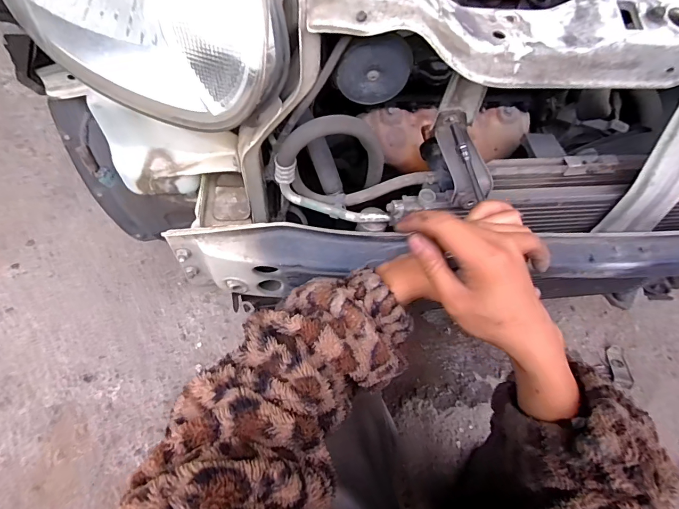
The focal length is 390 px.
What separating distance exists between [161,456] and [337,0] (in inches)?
14.86

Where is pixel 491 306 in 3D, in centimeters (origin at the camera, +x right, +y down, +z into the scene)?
(11.1, 3.8, 28.3)

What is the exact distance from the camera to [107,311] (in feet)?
3.291

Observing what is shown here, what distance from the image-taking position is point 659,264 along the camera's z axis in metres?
0.518

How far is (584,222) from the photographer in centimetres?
52.6

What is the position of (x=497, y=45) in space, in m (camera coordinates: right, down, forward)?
(0.137, -0.181, 0.334)

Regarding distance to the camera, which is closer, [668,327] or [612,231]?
[612,231]

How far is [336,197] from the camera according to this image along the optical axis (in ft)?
1.648

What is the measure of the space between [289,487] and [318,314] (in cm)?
15.1

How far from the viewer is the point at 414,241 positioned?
316 millimetres

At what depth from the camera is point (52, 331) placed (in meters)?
0.979

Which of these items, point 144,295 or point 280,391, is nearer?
point 280,391

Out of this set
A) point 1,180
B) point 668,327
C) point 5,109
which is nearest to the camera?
point 668,327

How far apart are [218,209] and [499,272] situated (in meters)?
0.371

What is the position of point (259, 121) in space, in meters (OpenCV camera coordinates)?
(-0.082, -0.137, 0.406)

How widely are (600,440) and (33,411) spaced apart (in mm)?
1082

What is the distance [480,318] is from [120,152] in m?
0.465

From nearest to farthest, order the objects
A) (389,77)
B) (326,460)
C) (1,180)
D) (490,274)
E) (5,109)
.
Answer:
(490,274), (326,460), (389,77), (1,180), (5,109)

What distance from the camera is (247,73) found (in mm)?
326

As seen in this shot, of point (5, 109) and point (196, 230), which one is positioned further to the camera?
point (5, 109)

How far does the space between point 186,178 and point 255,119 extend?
0.566ft

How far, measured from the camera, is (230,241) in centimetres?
48.9

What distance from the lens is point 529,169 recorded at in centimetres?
48.4
